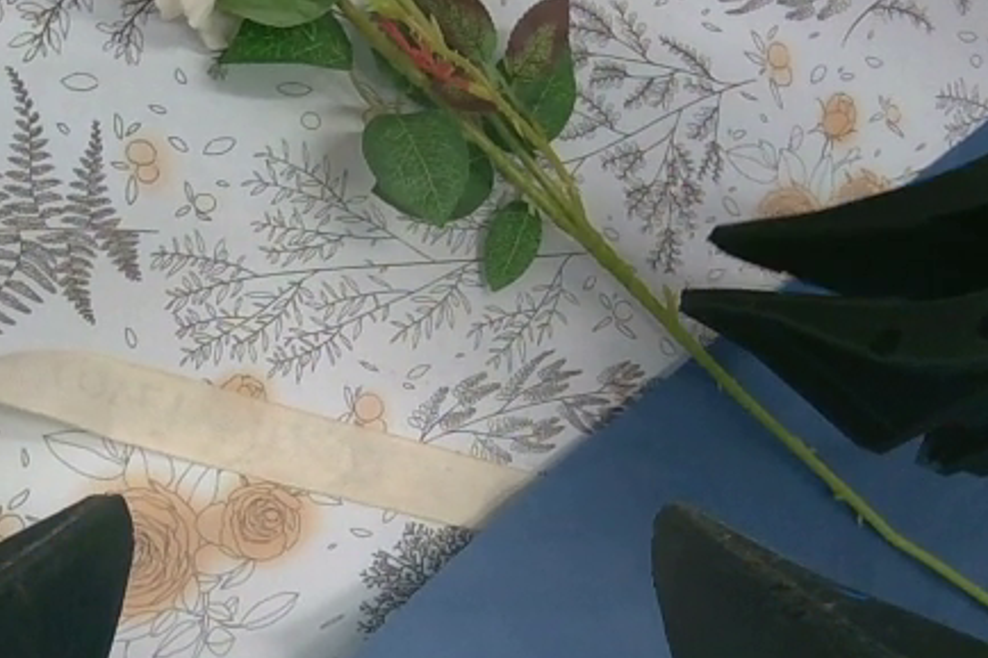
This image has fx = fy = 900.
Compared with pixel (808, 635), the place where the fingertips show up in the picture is higher.
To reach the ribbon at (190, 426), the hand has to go left.
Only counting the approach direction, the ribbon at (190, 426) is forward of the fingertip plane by 0.098 meters.
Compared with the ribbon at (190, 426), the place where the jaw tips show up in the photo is lower.
